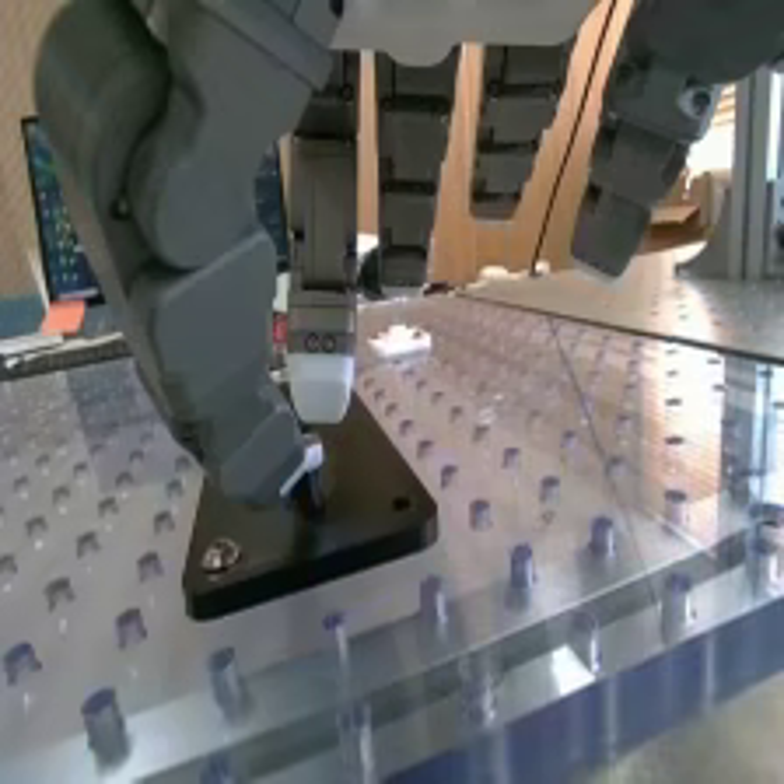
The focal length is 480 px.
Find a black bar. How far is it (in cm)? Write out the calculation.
Location: (358, 509)
Edges: (188, 592), (405, 463)
Apparent span = √((405 − 188)² + (592 − 463)²) = 252 px
Actual span ≈ 7.2 cm
Depth = focal length × actual span / apparent span = 480 × 7.2 / 252 = 13.7 cm
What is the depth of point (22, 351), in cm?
116.8
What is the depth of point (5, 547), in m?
0.17
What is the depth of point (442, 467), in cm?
17.5
